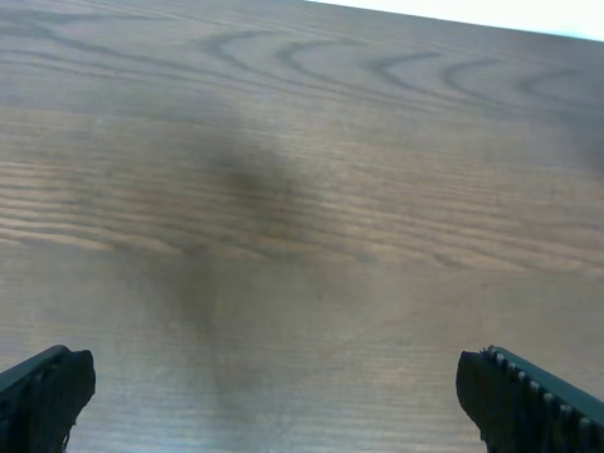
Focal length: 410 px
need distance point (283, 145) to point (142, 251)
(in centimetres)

17.7 centimetres

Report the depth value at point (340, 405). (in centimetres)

33.7 centimetres

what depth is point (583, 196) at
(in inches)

18.8 inches

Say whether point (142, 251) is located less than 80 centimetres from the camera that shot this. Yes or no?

yes

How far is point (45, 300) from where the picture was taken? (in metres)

0.322 metres

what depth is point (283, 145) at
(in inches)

16.8 inches

